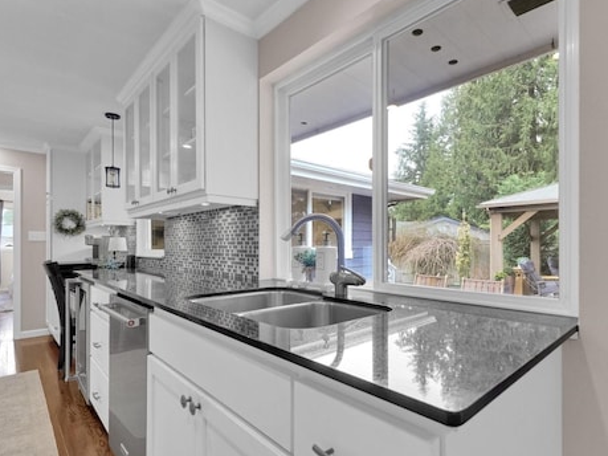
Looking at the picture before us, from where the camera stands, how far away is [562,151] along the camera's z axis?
1.00 metres

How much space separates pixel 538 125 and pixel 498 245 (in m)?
0.40

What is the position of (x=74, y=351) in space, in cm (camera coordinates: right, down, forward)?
(-178, 98, 301)

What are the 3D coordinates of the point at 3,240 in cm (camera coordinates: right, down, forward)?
(-671, 31, 886)

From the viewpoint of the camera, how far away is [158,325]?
4.74 ft

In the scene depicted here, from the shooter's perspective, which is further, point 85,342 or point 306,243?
point 85,342

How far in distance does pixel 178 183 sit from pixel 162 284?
58cm

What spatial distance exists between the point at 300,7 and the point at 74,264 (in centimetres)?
349

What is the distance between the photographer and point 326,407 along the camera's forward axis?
2.23ft

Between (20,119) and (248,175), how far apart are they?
3077mm

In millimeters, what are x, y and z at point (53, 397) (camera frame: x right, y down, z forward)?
(-1841, 1259, 2848)

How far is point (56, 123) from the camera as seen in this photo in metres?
3.92

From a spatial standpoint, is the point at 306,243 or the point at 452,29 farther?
the point at 306,243

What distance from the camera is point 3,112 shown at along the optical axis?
3620mm

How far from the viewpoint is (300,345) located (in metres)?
0.79

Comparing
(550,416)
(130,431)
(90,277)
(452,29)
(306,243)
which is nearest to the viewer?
(550,416)

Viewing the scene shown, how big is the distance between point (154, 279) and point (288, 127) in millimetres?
1331

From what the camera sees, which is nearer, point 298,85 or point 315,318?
point 315,318

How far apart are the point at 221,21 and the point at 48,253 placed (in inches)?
163

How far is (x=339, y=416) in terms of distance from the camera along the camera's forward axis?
651 millimetres

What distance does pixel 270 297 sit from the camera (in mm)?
1780

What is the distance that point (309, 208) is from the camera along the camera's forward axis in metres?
2.11

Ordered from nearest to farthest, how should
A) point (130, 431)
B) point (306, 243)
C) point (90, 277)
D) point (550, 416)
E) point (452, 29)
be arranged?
1. point (550, 416)
2. point (452, 29)
3. point (130, 431)
4. point (306, 243)
5. point (90, 277)
